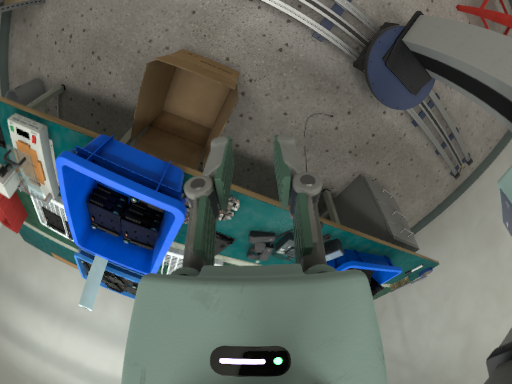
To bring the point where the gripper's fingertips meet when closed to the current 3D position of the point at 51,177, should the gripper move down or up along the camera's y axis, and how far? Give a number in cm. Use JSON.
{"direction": "up", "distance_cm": 2.7}

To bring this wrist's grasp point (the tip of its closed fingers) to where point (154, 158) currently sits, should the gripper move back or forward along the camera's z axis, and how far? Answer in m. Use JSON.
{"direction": "forward", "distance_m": 0.311}

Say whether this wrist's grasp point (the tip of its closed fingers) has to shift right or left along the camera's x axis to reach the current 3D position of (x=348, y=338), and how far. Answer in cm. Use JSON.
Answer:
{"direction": "right", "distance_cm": 2.5}

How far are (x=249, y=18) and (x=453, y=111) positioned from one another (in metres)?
1.54

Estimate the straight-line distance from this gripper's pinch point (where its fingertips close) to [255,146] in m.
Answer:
1.20

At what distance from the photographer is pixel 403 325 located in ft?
5.25

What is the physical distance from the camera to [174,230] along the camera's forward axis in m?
0.42

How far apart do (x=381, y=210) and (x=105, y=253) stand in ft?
4.68

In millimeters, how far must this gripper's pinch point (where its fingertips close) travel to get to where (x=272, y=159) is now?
1263

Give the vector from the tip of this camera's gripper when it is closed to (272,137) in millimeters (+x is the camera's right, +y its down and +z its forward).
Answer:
(102, -313, 1127)

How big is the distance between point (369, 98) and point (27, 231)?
2.28 meters

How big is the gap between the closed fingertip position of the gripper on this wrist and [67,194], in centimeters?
47.5

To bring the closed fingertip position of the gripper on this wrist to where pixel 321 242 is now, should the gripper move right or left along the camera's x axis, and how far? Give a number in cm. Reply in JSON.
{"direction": "right", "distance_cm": 3.0}

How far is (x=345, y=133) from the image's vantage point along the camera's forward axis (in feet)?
4.04

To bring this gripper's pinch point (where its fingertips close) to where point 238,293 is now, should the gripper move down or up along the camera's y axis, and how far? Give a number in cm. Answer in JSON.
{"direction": "down", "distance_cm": 4.6}

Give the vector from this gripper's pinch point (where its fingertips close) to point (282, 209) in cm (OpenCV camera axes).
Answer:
(7.5, 6.7, 45.0)

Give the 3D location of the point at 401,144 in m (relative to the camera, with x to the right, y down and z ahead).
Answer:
(1.053, -0.344, 1.263)

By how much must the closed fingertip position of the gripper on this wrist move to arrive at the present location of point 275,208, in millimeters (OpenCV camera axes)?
(55, 64, 447)

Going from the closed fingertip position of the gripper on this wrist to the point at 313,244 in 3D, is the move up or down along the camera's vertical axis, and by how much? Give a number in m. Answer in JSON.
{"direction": "down", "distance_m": 0.039}

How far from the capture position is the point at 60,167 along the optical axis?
0.29m
